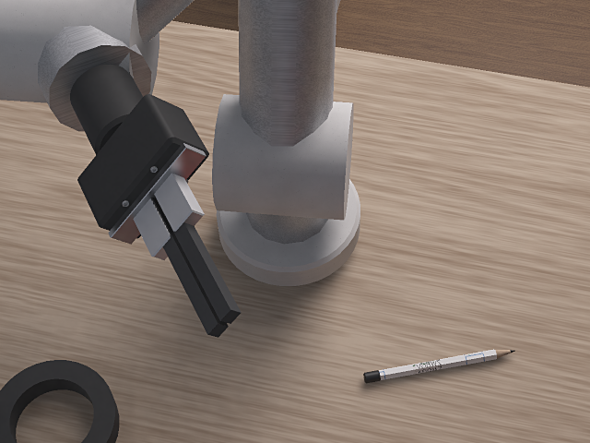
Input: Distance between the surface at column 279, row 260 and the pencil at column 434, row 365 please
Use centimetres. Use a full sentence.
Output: Taking depth into account, the surface at column 279, row 260 and the pencil at column 434, row 365 are 17.7 centimetres apart.
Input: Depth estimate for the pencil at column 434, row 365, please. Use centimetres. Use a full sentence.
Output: Measured from the camera, the pencil at column 434, row 365 is 104.9 centimetres away.
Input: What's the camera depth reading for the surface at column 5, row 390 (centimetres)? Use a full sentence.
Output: The camera sees the surface at column 5, row 390 at a depth of 103.1 centimetres.
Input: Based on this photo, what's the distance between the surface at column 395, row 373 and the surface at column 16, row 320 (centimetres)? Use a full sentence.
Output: The 3D distance between the surface at column 395, row 373 and the surface at column 16, row 320 comes to 37.2 centimetres.
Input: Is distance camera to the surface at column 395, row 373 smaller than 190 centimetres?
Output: yes
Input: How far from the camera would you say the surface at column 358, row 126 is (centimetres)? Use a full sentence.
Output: The surface at column 358, row 126 sits 121.4 centimetres from the camera.
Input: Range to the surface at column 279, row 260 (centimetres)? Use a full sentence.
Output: The surface at column 279, row 260 lies at roughly 108.5 centimetres from the camera.
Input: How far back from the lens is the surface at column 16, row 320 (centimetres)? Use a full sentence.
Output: From the lens, the surface at column 16, row 320 is about 109.8 centimetres away.
